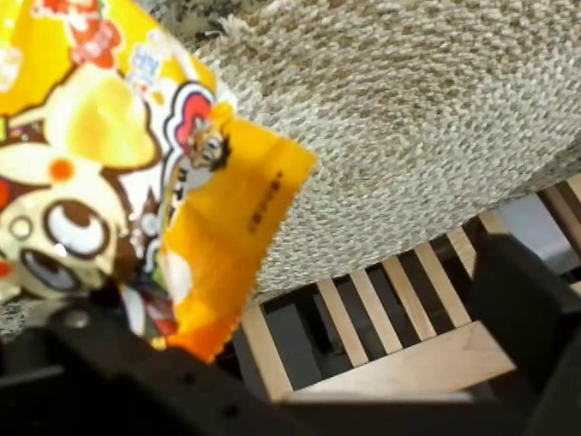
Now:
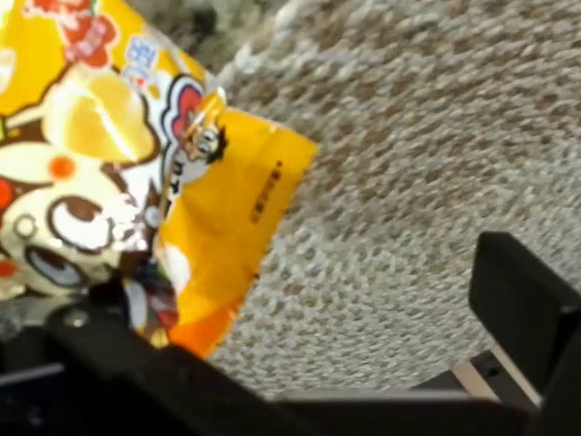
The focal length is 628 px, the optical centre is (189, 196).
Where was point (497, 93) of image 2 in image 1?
[419, 68]
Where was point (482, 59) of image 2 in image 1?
[417, 43]
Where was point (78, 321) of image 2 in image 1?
on the gripper
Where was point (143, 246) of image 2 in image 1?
moved
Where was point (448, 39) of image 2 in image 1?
[401, 23]
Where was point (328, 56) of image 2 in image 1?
[332, 13]
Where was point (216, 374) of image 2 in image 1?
on the gripper
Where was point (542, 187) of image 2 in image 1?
[429, 145]
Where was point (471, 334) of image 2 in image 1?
[353, 252]
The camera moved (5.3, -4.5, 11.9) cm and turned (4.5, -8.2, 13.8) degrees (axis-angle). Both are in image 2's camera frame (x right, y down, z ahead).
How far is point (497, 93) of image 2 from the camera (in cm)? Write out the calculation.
In image 1: (419, 68)
Lens distortion: small
With the camera's turn undone = (419, 68) rotated by (-4.5, 8.2, -13.8) degrees = (487, 48)
Disparity in y = 48 - 93 = -45 px
Pixels from centre = 48 - 196 = -148 px
Depth = (focal length * move down - pixels from centre * move ahead) / disparity = (628 * (-4.5) - (-148) * 11.9) / (-45) = (-2826 - (-1761.2)) / (-45) = -1064.8 / (-45) = 23.7 cm
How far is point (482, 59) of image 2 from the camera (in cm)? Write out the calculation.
In image 1: (417, 43)
Lens distortion: small
With the camera's turn undone = (417, 43) rotated by (-4.5, 8.2, -13.8) degrees = (478, 24)
Disparity in y = 24 - 59 = -35 px
Pixels from centre = 24 - 196 = -172 px
Depth = (focal length * move down - pixels from centre * move ahead) / disparity = (628 * (-4.5) - (-172) * 11.9) / (-35) = (-2826 - (-2046.8)) / (-35) = -779.2 / (-35) = 22.3 cm
